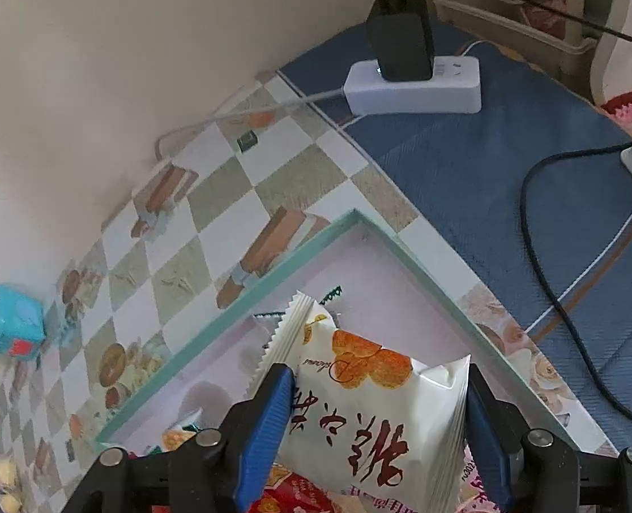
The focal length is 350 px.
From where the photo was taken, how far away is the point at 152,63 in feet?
1.031

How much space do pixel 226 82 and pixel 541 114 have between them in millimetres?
340

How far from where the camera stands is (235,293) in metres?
0.257

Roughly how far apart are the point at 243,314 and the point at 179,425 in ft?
0.292

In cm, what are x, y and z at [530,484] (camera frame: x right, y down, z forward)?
(4.6, 5.1, 5.4)

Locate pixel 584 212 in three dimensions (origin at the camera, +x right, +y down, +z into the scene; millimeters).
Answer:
(173, -33, 177)

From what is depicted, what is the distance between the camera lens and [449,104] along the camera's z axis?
0.250 meters

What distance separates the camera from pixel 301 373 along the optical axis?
4.86 inches

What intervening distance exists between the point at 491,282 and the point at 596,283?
0.068 metres

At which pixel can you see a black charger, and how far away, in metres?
(412, 73), 0.241 metres

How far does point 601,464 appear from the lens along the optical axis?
5.2 centimetres

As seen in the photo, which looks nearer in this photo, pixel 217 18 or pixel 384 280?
pixel 384 280

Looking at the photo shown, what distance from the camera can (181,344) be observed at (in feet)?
0.853

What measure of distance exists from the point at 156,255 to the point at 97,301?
10.7 cm

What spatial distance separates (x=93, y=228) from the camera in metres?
0.405

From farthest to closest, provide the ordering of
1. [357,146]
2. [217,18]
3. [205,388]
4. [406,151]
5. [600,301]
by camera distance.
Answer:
[217,18] > [357,146] > [406,151] > [205,388] > [600,301]

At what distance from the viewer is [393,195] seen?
23.9 centimetres

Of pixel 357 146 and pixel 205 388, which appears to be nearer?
pixel 205 388
